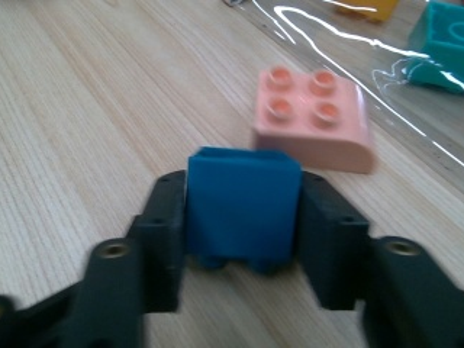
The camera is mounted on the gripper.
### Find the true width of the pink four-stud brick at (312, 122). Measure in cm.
about 3.9 cm

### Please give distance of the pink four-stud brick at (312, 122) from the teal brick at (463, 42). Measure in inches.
about 3.1 in

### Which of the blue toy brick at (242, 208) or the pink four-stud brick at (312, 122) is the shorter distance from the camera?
the blue toy brick

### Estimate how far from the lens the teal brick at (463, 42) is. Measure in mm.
about 128 mm

